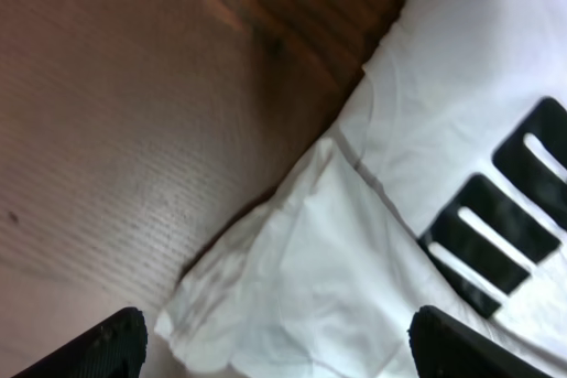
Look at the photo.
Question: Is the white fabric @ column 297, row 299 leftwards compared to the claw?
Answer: no

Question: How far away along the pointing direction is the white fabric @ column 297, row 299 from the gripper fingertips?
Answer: 10.8 centimetres

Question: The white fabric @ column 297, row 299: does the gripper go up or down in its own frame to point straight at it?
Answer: down

